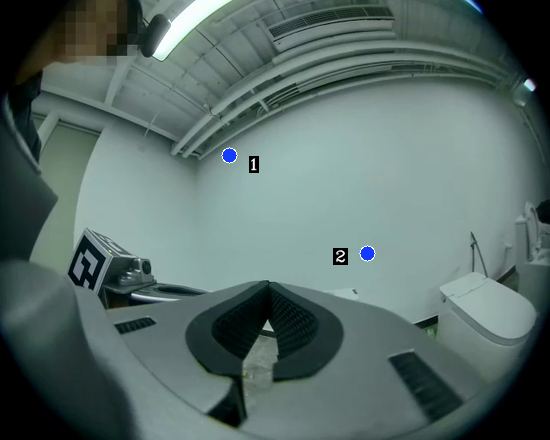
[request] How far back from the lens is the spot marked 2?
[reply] 84.6 cm.
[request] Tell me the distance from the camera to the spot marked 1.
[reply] 157.3 cm.
